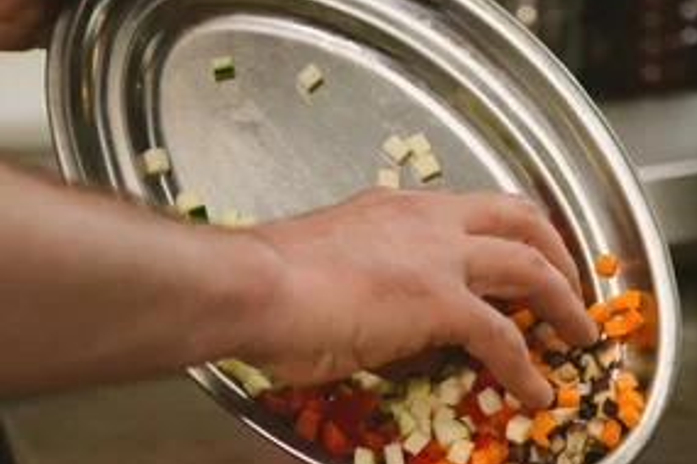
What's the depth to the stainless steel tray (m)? 1.33
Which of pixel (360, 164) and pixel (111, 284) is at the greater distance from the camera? pixel (360, 164)
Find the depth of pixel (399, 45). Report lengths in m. 1.35
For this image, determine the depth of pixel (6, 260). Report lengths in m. 1.06
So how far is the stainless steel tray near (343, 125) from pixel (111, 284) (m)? 0.28
